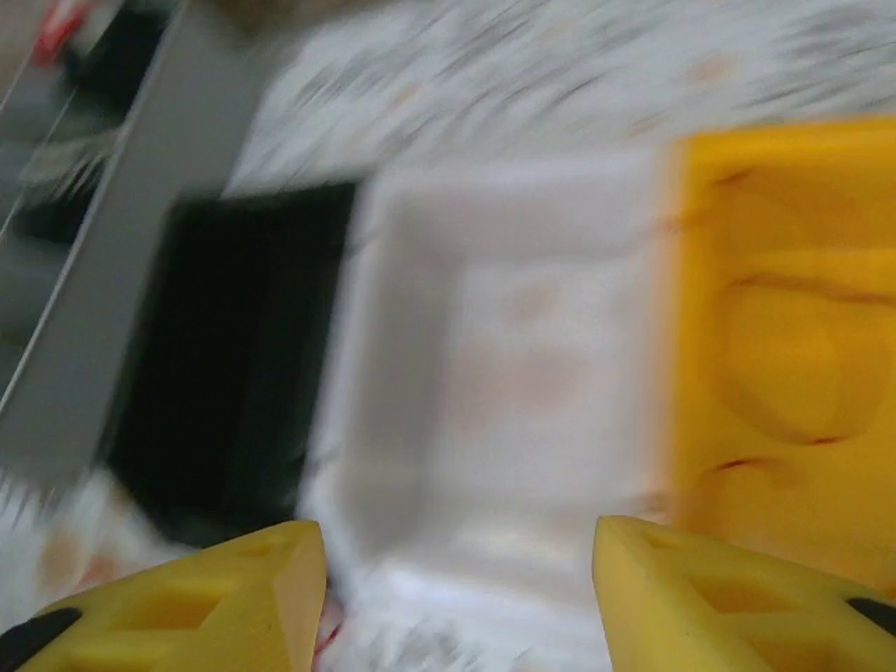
Along the tool axis, the white tray near (490, 364) sits beyond the tool tip by 17.0 cm.
Ignoring sideways offset, the yellow tray near (784, 350) is ahead of the fingertips along the approach axis by 12.7 cm.
The white tray near (490, 364) lies to the gripper's right.
